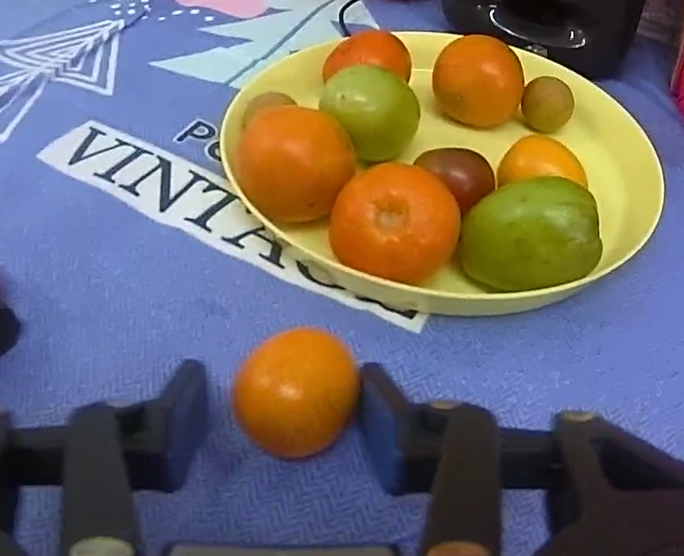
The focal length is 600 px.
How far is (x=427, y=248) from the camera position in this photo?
0.594 feet

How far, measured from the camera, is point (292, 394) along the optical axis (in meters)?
0.141

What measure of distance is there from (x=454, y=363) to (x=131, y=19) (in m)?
0.291

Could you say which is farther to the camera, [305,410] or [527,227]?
[527,227]

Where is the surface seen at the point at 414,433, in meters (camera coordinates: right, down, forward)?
(0.013, 0.026, 0.101)

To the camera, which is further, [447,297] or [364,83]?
[364,83]

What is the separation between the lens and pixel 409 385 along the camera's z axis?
0.176 metres

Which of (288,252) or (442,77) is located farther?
(442,77)

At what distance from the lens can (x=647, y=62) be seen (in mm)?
346

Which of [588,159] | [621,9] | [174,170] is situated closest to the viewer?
[174,170]

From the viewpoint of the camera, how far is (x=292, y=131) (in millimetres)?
204

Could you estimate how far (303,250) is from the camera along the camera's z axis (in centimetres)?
19.2

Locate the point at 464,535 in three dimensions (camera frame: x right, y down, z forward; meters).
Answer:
(0.014, 0.029, 0.065)

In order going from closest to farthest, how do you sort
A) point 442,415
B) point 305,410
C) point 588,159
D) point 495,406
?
point 442,415 < point 305,410 < point 495,406 < point 588,159

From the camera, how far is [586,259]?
18.1 cm

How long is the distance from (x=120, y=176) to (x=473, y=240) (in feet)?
0.453

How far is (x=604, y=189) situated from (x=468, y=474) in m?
0.201

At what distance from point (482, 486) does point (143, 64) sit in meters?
0.295

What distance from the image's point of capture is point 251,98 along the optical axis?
0.258 metres

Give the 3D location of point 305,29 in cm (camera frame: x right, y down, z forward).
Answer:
(-1.9, -14.7, 34.1)

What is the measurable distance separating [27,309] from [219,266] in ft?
0.219

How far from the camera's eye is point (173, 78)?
291mm

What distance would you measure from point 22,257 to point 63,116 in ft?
0.308
